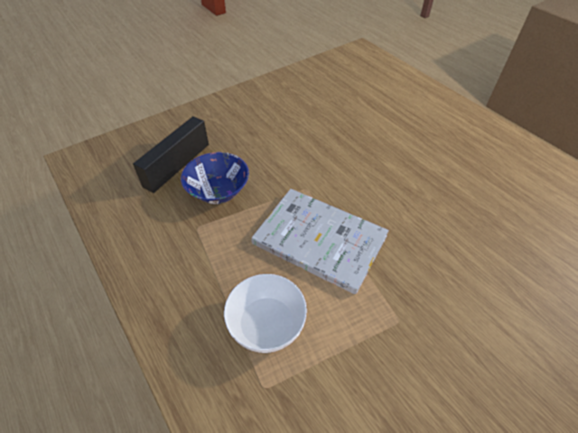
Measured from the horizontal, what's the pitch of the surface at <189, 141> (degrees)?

90

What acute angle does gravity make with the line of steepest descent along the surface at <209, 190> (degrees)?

90

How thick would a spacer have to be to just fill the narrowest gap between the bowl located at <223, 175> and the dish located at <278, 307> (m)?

0.17

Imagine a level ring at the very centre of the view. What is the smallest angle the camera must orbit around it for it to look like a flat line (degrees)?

51

